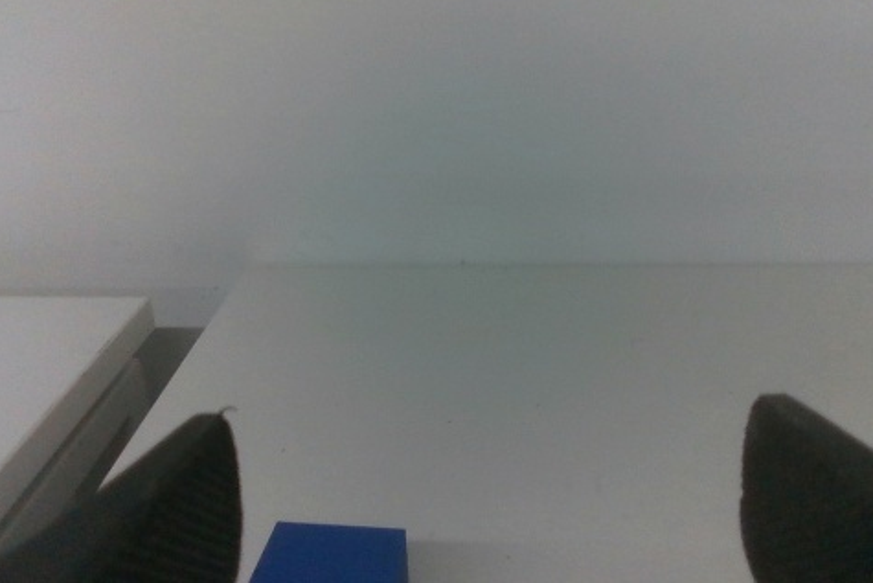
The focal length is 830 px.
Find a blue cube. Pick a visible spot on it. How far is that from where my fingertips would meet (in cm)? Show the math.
Where the fingertips would meet: at (498, 456), depth: about 11.9 cm
Blue cube: at (329, 552), depth: about 30.2 cm
Forward = object depth - fingertip depth = 30.2 - 11.9 = 18.3 cm
Right of the fingertips: about -5.5 cm
Down from the fingertips: about 7.9 cm
Straight-line distance = sqrt(forward^2 + right^2 + down^2) = sqrt(18.3^2 + (-5.5)^2 + 7.9^2) = 20.7 cm
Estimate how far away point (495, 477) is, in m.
0.425
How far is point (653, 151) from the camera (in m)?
0.615
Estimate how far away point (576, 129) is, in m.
0.611
